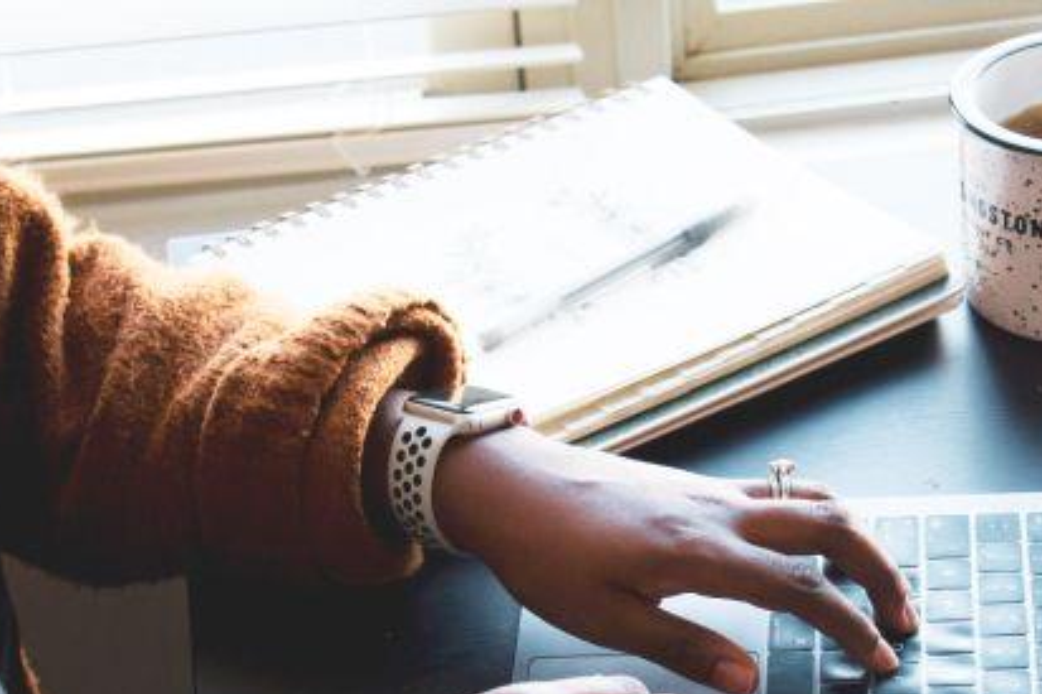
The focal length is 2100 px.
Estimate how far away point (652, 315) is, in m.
0.993
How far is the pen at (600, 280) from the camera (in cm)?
98.4
